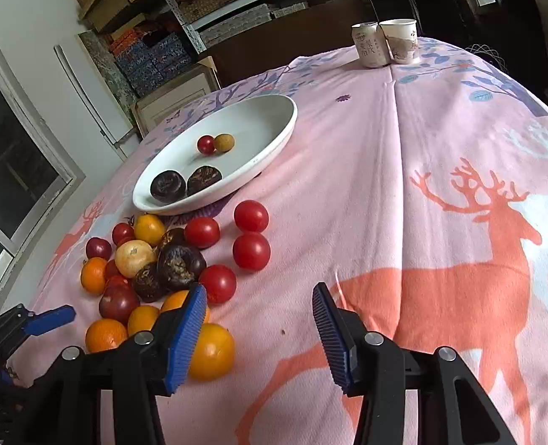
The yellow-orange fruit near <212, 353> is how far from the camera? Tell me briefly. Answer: About 5.2 inches from the camera.
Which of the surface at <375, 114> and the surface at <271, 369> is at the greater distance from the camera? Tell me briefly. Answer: The surface at <375, 114>.
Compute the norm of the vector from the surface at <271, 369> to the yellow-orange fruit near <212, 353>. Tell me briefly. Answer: My estimate is 1.4 inches.
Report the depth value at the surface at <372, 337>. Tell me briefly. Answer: The depth is 3.0 inches.
